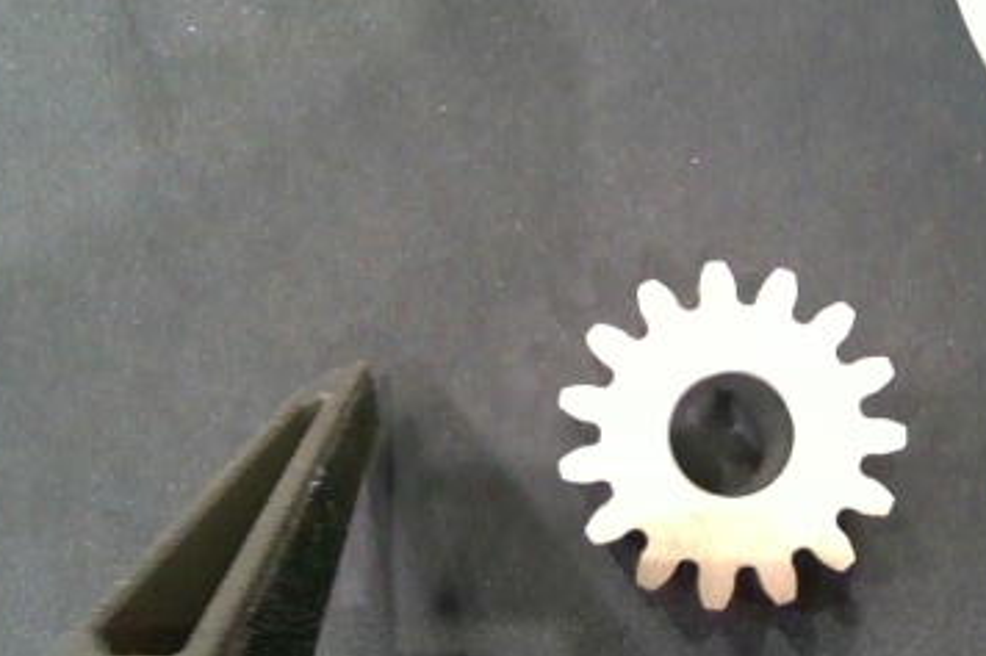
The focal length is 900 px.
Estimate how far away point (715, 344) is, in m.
0.109
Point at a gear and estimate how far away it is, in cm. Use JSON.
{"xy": [738, 532], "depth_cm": 10.8}
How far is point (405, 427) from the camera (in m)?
0.133
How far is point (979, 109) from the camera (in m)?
0.138
